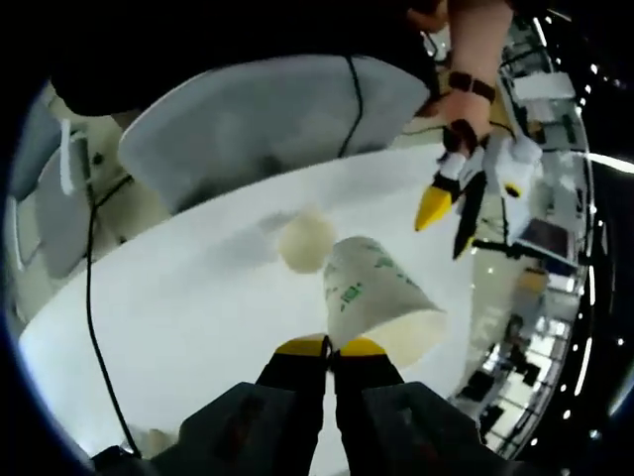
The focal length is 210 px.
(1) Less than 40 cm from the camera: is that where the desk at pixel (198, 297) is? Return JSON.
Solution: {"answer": true}
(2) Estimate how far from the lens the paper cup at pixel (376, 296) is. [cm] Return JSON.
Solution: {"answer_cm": 9.2}
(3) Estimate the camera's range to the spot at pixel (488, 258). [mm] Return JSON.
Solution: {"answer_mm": 2459}
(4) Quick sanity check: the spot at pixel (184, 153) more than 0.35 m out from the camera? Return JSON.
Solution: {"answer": false}
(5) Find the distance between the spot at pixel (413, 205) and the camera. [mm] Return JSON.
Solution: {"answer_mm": 443}
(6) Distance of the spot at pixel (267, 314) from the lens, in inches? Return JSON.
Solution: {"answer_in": 12.9}
